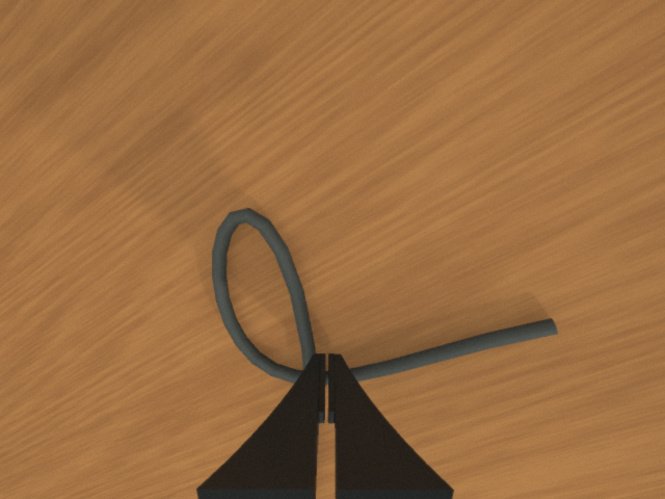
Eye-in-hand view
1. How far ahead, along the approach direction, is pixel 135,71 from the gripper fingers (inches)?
0.9 in more.
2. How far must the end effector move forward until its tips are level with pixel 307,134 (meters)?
Looks like 0.010 m.
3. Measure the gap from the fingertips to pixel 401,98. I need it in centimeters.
About 9.4 cm from pixel 401,98.
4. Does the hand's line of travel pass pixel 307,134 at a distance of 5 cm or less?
no
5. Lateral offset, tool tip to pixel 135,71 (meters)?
0.063 m to the left.
